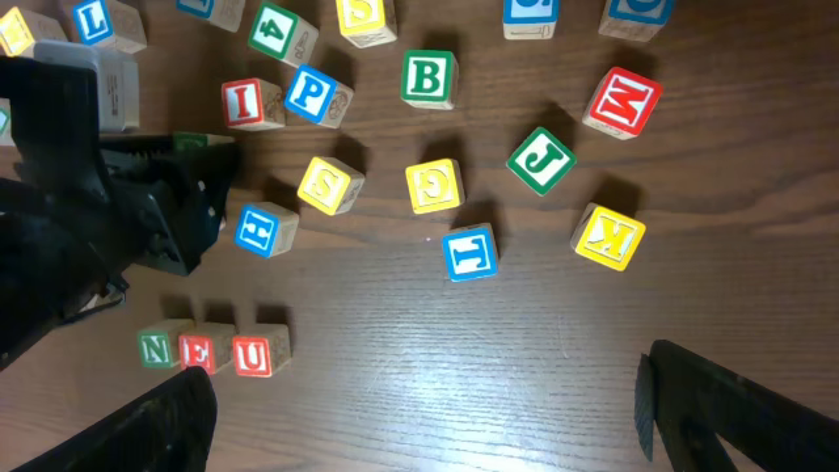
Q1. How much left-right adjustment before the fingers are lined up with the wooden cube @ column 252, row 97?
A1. It comes to 112 mm left.

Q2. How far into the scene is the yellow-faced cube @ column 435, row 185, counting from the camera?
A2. 265 mm from the camera.

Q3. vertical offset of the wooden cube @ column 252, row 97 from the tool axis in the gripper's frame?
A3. Around 36 mm up, I think.

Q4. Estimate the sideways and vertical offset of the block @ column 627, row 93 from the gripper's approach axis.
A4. Move 115 mm right and 45 mm up.

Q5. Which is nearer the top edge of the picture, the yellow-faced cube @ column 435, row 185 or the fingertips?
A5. The yellow-faced cube @ column 435, row 185 is closer to the top edge than the fingertips.

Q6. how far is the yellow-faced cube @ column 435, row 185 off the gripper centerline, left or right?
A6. Probably 11 mm right.

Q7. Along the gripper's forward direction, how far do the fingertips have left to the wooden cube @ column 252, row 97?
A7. Roughly 226 mm ahead of the tips.

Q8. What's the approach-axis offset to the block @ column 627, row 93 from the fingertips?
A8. I'd say 173 mm.

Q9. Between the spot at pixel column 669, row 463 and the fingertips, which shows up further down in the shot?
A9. The spot at pixel column 669, row 463 is further down in the shot.

